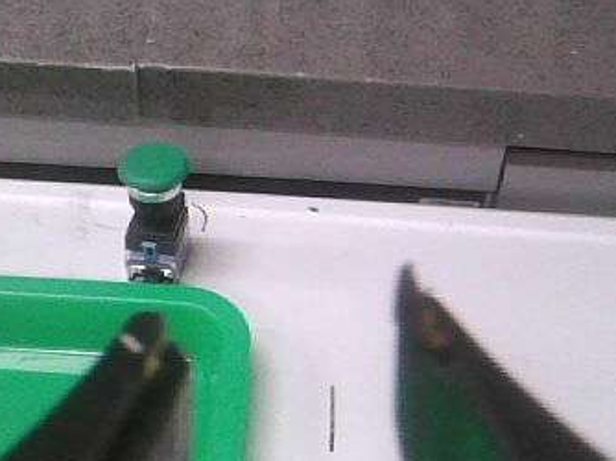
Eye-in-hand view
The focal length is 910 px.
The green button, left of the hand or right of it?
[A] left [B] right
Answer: A
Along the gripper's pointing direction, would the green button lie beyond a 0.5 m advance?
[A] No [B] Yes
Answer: A
